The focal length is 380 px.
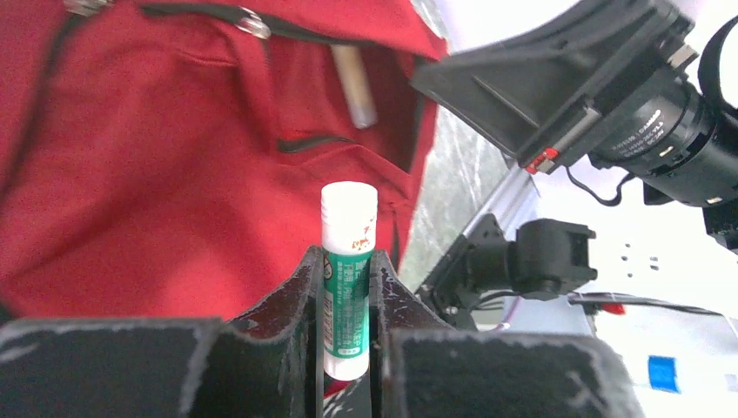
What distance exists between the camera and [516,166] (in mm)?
683

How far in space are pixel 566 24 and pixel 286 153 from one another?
0.187 meters

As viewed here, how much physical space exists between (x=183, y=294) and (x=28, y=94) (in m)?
0.124

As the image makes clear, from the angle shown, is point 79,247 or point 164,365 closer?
point 164,365

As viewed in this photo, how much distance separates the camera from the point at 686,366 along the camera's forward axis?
0.668 metres

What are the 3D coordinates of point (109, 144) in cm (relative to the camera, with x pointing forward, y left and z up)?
(17.7, 12.3, 3.2)

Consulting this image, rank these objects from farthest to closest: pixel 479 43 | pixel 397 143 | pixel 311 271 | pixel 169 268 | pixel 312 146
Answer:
pixel 479 43 → pixel 397 143 → pixel 312 146 → pixel 169 268 → pixel 311 271

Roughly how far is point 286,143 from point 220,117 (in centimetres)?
5.3

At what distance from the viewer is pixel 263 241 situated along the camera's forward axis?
0.277 m

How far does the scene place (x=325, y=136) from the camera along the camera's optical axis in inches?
11.39

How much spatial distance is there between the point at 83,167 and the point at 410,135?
8.83 inches

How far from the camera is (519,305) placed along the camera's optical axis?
59.4cm

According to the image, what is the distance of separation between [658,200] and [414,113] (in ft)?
0.638

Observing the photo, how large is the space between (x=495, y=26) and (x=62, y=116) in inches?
24.40

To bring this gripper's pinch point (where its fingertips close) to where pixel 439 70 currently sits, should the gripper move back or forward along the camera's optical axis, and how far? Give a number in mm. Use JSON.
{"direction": "forward", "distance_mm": 67}

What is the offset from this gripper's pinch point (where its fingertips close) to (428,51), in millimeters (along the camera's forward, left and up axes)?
(64, -41, 108)

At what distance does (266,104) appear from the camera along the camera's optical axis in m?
0.227

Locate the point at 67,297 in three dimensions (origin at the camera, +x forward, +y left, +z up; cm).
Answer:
(17.5, 14.2, -4.1)

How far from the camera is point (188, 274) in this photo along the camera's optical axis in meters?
0.229

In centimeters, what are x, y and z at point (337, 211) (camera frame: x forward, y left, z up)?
(12.1, 1.0, 0.0)

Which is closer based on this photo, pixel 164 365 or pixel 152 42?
pixel 164 365

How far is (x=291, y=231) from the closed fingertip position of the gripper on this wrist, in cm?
15.4

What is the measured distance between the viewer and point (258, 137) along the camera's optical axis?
25.9cm

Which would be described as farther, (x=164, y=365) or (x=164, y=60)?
(x=164, y=60)

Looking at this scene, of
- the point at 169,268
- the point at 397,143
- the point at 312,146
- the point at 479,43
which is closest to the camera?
the point at 169,268

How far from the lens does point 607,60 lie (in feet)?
0.606

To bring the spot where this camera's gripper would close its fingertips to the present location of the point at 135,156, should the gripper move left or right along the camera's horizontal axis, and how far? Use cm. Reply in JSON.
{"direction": "left", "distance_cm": 10.9}
